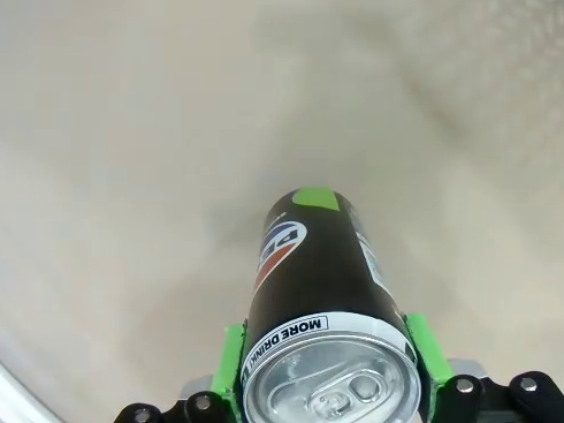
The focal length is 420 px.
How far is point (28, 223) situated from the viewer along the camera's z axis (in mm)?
276

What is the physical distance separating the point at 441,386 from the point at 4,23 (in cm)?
34.1

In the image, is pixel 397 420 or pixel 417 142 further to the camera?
pixel 417 142

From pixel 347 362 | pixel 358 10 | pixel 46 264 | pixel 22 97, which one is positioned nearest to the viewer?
pixel 347 362

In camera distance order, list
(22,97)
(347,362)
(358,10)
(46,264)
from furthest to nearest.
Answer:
(46,264)
(22,97)
(358,10)
(347,362)

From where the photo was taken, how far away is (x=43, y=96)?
0.828 feet

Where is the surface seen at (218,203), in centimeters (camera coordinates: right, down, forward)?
(-4.1, -0.5, 26.4)

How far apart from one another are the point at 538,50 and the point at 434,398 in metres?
0.24

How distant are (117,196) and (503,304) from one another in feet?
0.93

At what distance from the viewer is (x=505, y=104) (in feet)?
0.78

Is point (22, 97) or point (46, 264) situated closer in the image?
point (22, 97)

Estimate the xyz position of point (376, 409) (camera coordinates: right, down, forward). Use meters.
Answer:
(0.027, 0.058, 0.110)

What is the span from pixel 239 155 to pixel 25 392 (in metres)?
0.30

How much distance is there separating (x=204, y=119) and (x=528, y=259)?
242 millimetres

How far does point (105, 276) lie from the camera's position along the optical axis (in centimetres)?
28.2

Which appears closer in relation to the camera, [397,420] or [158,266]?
[397,420]

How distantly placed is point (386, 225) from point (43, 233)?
0.24 meters

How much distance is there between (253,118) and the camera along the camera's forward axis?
249 mm

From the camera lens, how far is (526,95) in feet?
0.77

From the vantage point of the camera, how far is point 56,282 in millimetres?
287

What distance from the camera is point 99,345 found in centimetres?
29.8

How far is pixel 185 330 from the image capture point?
11.35 inches

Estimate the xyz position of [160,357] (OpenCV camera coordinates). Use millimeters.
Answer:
(-93, 110, 296)
